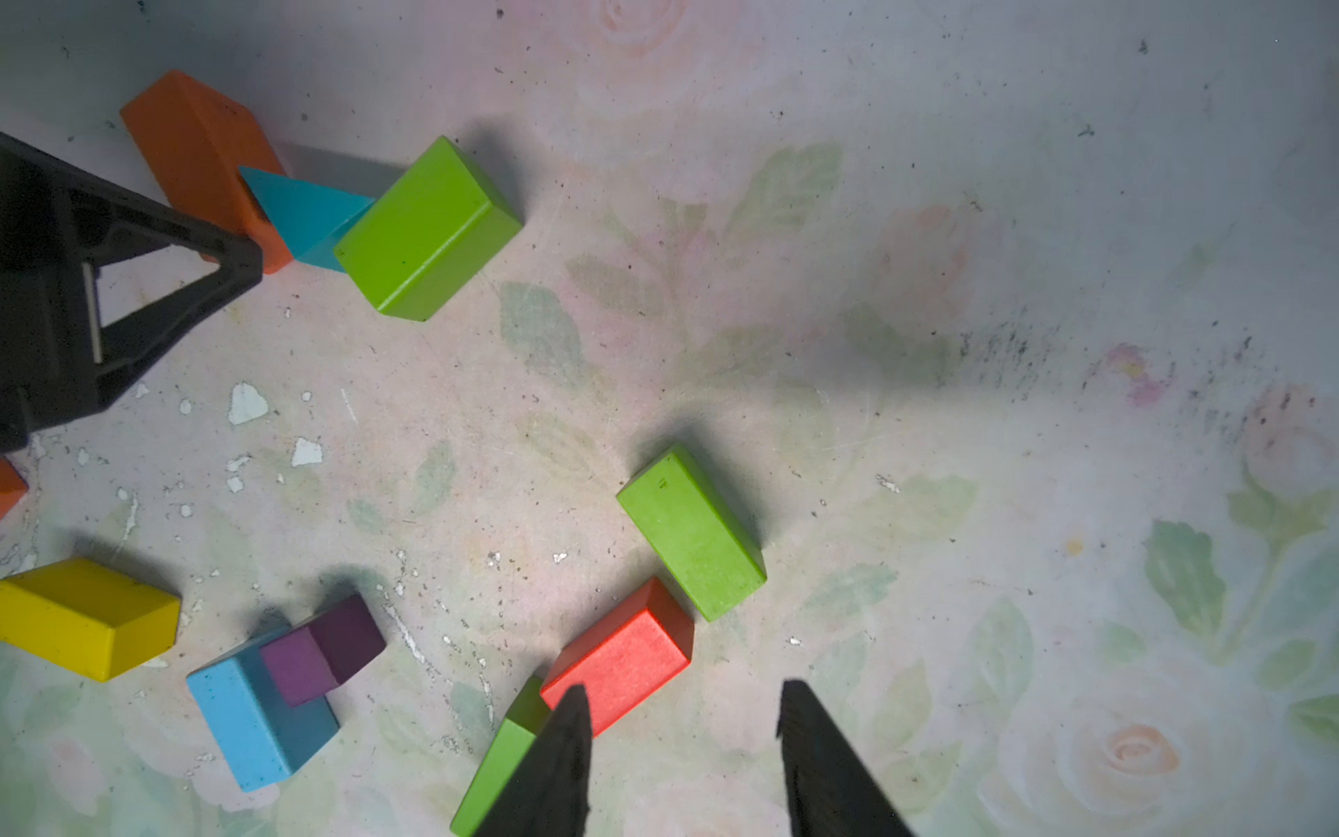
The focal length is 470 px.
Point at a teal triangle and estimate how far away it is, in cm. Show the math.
Location: (314, 213)
Edges: (289, 250), (307, 182)
Size in the image = sqrt((307 - 289)^2 + (250 - 182)^2) = 70 px
Actual size ≈ 2.5 cm
Depth = focal length * actual size / size in the image = 470 * 2.5 / 70 = 16.8 cm
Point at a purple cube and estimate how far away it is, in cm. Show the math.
Location: (318, 655)
Edges: (307, 620), (342, 683)
Size in the image = sqrt((342 - 307)^2 + (683 - 620)^2) = 72 px
Actual size ≈ 3.0 cm
Depth = focal length * actual size / size in the image = 470 * 3.0 / 72 = 19.6 cm
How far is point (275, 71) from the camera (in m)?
0.20
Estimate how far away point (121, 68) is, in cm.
21.0
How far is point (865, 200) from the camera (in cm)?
19.3
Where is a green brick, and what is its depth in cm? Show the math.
Location: (671, 501)
Edges: (647, 467), (744, 599)
Size in the image = sqrt((744 - 647)^2 + (599 - 467)^2) = 164 px
Actual size ≈ 6.2 cm
Depth = focal length * actual size / size in the image = 470 * 6.2 / 164 = 17.8 cm
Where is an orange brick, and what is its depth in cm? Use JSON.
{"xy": [197, 134], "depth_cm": 17.8}
